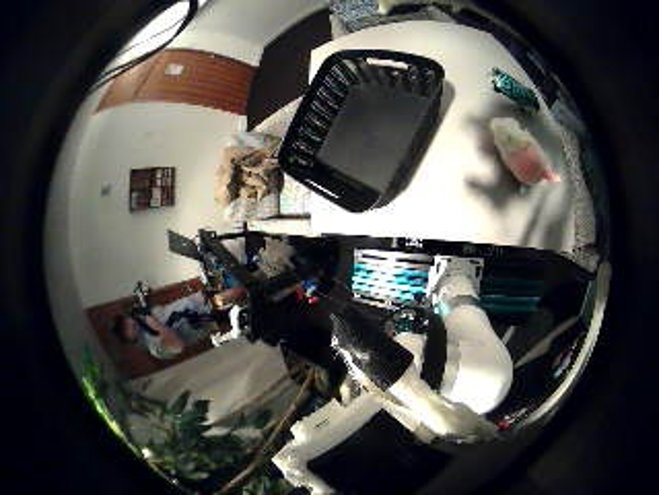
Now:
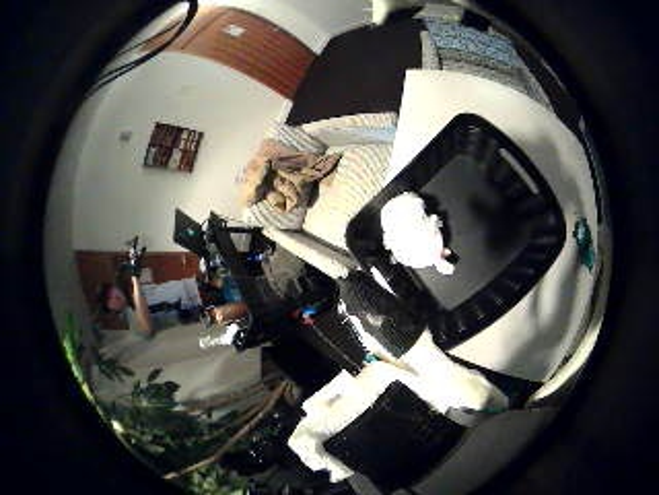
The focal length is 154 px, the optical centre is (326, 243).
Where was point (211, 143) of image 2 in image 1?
[184, 176]
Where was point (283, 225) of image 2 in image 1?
[262, 215]
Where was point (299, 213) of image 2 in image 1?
[272, 199]
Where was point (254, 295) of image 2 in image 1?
[249, 277]
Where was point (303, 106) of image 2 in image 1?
[257, 116]
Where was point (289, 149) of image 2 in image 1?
[248, 149]
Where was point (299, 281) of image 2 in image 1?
[291, 260]
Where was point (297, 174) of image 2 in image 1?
[259, 165]
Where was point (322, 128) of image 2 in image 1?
[272, 125]
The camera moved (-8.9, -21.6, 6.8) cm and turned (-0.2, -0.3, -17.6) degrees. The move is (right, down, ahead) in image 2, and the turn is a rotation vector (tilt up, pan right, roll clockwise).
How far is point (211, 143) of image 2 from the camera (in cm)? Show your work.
Same point in image 1: (184, 176)
Lens distortion: too large to triangulate
Estimated depth ≈ 141.2 cm
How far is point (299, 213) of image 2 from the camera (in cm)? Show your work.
Same point in image 1: (272, 199)
Lens distortion: small
With the camera's turn undone = (272, 199) rotated by (0.2, 0.3, 17.6) degrees = (289, 184)
Disparity in y = 184 - 213 = -29 px
Pixels from centre = 184 - 243 = -59 px
Depth = (focal length × move down - pixels from centre × move ahead) / disparity = (154 × (-21.6) - (-59) × 6.8) / (-29) = (-3326.4 - (-401.2)) / (-29) = -2925.2 / (-29) = 100.9 cm
